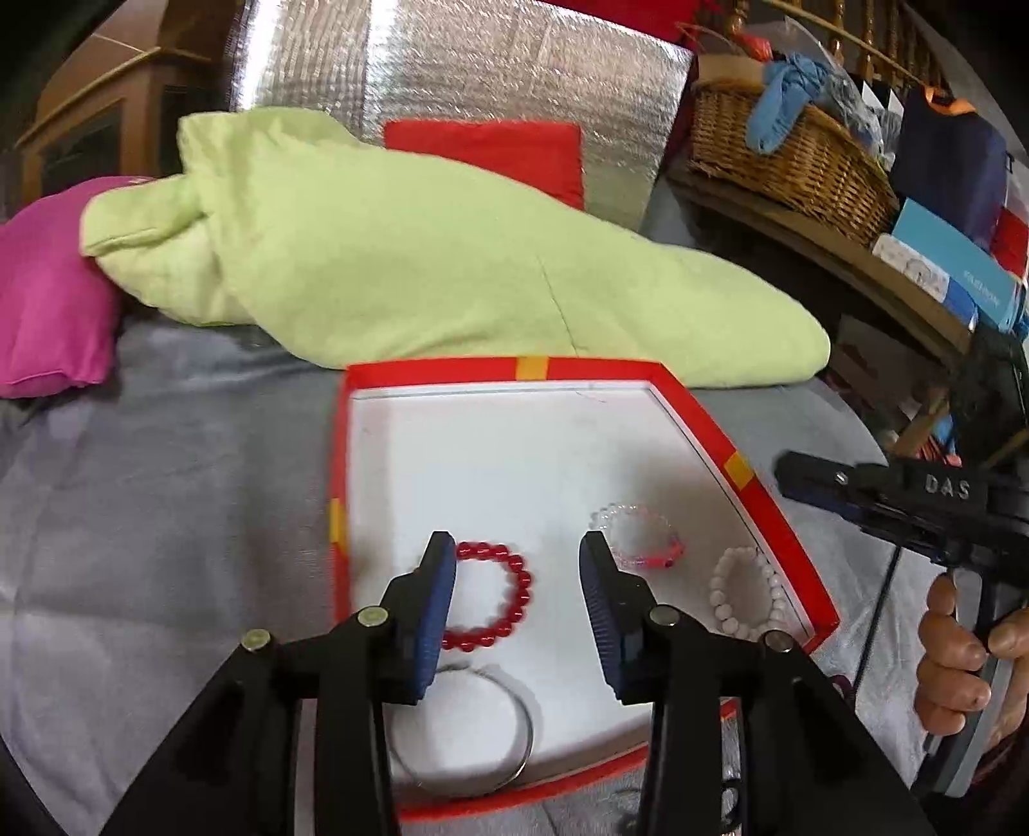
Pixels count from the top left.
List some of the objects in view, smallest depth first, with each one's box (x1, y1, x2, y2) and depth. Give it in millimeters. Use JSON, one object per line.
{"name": "red bead bracelet", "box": [442, 541, 533, 652], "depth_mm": 173}
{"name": "white bead bracelet", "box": [709, 547, 787, 641], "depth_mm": 182}
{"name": "light green pillow", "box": [82, 108, 829, 386], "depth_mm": 235}
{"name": "white tray with red border", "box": [330, 357, 839, 821], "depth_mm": 261}
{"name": "red cushion", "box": [384, 119, 583, 210], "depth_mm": 657}

